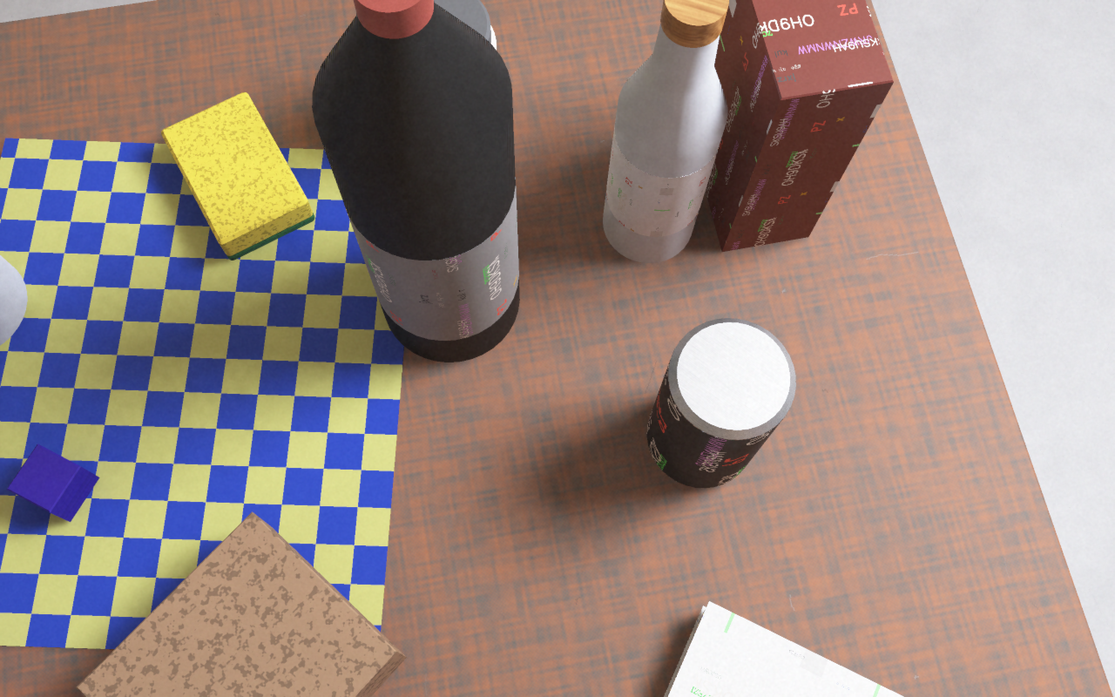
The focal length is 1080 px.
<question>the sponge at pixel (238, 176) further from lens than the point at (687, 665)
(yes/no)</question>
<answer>Yes</answer>
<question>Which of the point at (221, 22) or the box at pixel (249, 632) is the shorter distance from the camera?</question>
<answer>The box at pixel (249, 632)</answer>
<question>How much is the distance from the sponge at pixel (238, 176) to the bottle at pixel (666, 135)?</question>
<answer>Roughly 0.289 m</answer>
